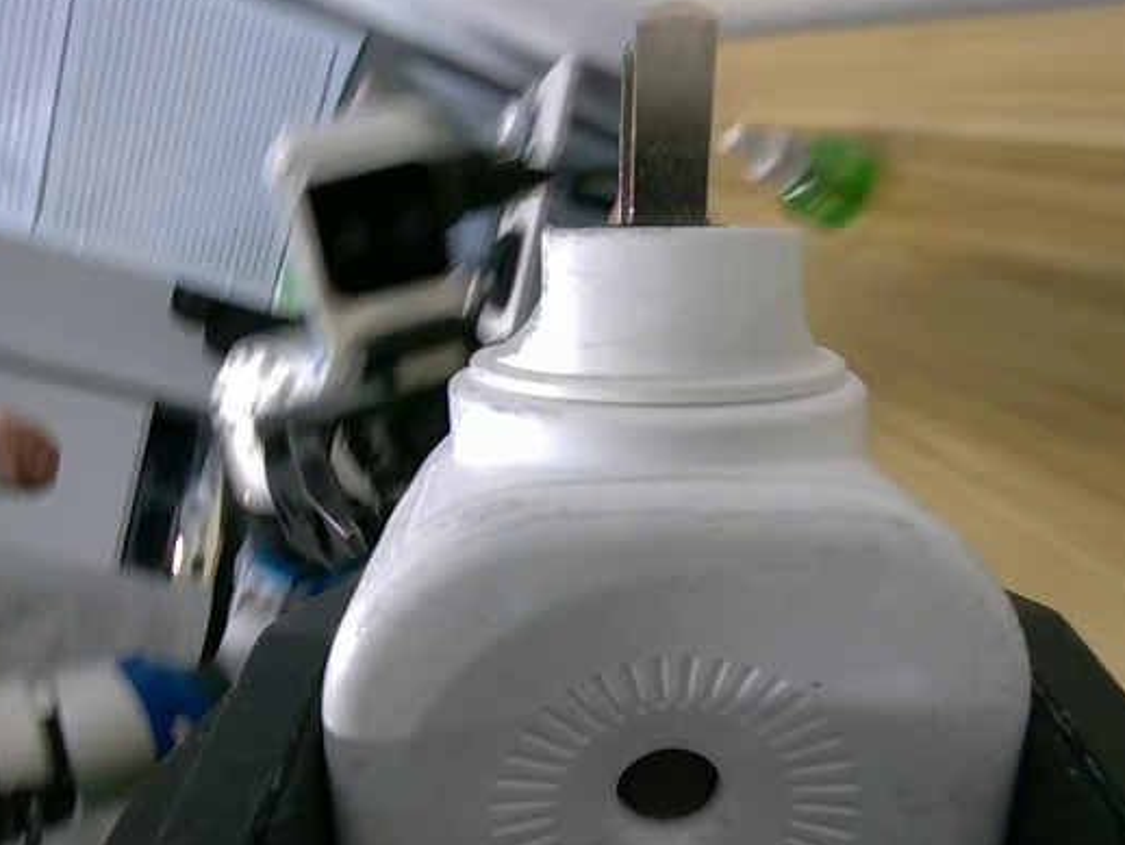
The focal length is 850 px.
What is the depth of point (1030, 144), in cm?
35.2
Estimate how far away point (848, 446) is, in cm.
7.0
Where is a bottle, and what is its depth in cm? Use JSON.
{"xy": [676, 702], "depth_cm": 6.6}
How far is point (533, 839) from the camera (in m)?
0.07
